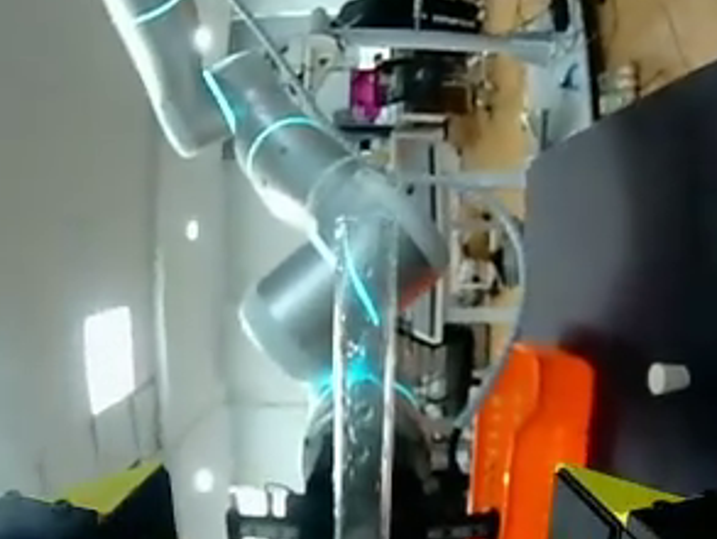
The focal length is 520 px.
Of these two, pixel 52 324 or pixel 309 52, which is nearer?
pixel 309 52

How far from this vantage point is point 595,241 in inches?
19.05

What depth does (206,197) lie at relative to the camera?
4920 millimetres

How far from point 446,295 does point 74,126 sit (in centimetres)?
234.6

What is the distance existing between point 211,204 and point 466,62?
2846 mm

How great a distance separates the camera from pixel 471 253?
394.4 cm

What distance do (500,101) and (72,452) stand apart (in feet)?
12.18

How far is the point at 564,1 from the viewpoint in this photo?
199.8 centimetres

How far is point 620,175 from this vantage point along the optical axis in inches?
16.85

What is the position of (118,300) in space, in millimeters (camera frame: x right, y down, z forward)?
(-1648, 204, 3313)

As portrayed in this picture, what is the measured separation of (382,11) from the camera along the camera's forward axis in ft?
12.79

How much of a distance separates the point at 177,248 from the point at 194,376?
3.955ft

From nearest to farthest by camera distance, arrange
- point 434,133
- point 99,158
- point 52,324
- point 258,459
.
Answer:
point 52,324 < point 99,158 < point 434,133 < point 258,459

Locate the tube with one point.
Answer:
(363, 380)

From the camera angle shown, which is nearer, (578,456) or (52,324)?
(578,456)

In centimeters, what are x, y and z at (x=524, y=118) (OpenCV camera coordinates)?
(90.1, -82.0, 264.5)

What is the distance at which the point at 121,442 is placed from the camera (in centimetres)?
319.2

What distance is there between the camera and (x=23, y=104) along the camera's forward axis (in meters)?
2.13
